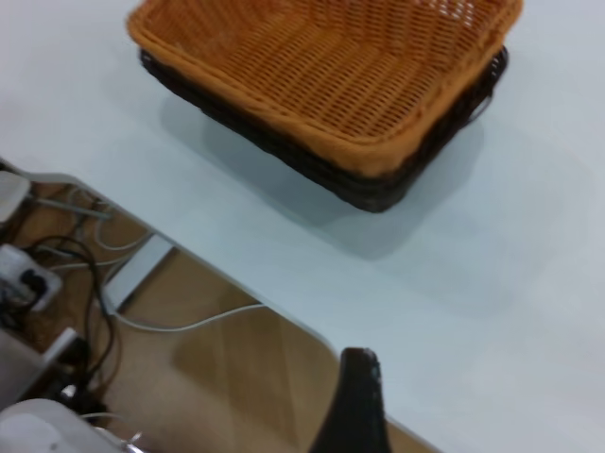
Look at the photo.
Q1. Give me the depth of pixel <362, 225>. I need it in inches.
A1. 21.4 in

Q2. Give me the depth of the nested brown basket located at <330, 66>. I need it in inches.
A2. 22.6 in

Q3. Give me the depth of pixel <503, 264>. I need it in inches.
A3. 20.2 in

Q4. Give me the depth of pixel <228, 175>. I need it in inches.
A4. 23.0 in

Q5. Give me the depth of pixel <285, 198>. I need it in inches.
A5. 22.2 in

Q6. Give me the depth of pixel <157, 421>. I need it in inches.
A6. 54.2 in

